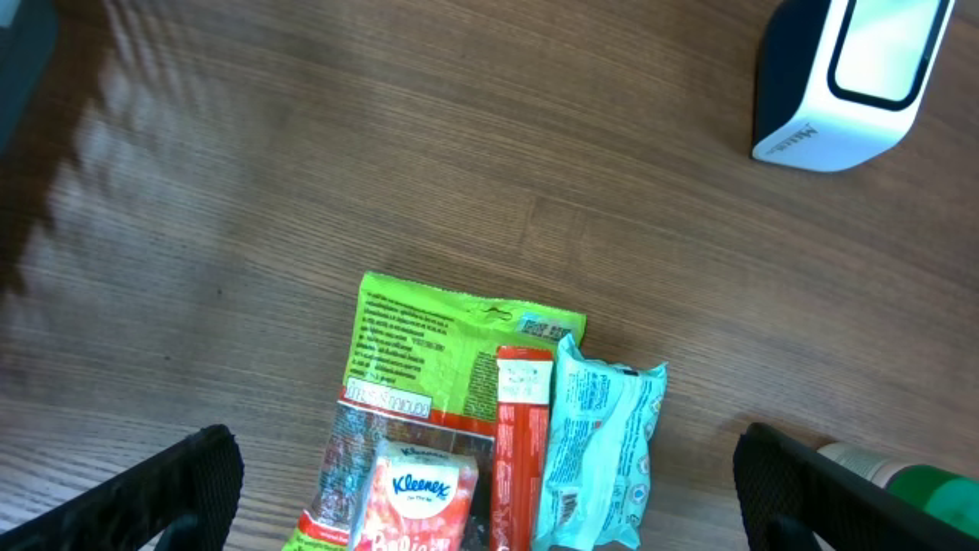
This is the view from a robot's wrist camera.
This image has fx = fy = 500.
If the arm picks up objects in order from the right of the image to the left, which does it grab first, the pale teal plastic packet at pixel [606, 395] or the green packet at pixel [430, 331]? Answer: the pale teal plastic packet
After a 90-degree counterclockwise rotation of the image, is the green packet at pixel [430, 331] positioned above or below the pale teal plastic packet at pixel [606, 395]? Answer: below
